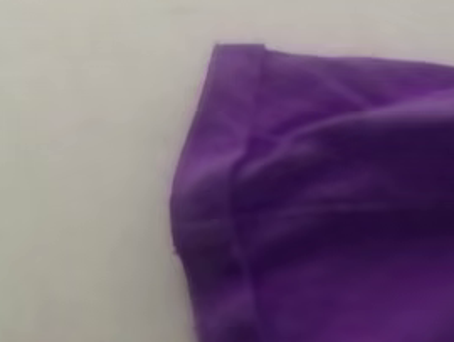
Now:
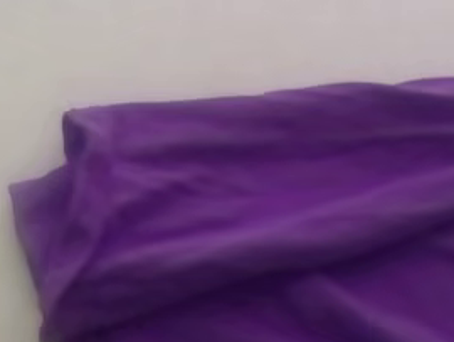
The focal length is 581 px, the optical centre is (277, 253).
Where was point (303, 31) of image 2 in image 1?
out of view
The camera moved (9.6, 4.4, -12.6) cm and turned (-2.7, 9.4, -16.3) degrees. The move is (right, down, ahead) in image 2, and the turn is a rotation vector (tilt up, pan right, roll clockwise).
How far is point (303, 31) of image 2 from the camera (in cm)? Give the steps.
Match in image 1: out of view, so can't triangulate
Depth ≈ 37.0 cm
